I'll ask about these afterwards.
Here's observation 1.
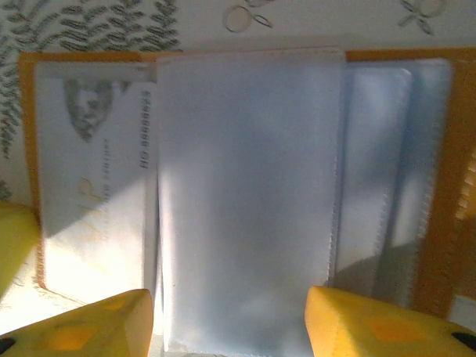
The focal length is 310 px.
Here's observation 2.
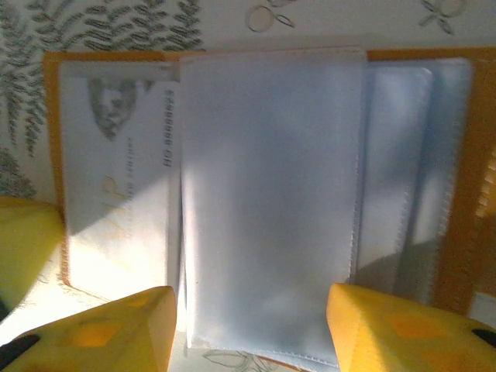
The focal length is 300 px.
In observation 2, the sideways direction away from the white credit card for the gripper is right.
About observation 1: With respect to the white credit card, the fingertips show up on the right side of the frame.
